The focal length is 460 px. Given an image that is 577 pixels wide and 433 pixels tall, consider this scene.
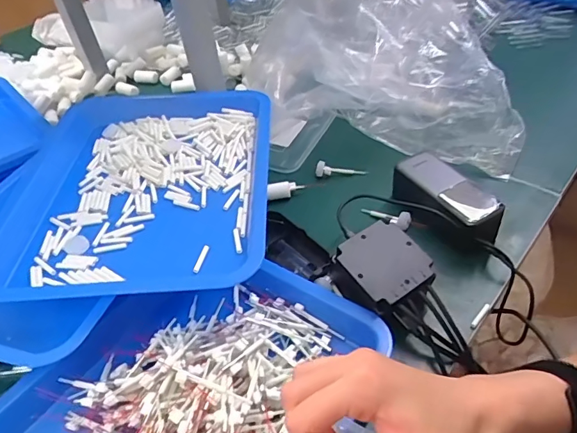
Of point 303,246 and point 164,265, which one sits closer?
point 164,265

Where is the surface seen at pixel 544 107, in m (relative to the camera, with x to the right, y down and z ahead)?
(0.468, -0.200, 0.813)

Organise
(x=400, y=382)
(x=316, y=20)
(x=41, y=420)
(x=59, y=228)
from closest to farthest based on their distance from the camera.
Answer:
(x=400, y=382) → (x=41, y=420) → (x=59, y=228) → (x=316, y=20)

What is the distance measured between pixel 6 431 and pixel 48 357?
3.11 inches

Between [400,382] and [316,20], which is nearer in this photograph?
[400,382]

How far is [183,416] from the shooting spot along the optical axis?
0.35 m

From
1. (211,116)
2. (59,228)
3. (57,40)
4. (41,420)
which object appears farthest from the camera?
(57,40)

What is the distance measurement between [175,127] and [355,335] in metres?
0.36

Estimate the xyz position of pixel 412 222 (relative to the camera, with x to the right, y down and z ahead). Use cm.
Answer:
(13.9, 0.7, 50.5)

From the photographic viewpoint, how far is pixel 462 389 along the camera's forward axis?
0.832ft

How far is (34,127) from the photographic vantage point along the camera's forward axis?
69.7 cm

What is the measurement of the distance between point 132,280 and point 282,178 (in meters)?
0.24

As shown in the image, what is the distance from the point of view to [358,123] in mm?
619

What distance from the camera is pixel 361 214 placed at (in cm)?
55.5

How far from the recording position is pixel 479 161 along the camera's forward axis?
57.0 cm

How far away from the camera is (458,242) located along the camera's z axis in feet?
1.53

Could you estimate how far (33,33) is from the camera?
3.356 feet

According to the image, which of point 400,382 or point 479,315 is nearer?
point 400,382

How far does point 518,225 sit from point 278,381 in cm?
31.3

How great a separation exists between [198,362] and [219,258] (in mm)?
96

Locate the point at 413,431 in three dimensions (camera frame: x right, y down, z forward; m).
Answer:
(0.062, 0.106, 0.223)

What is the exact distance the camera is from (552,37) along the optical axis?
2.579 ft

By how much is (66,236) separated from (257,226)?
0.19 meters
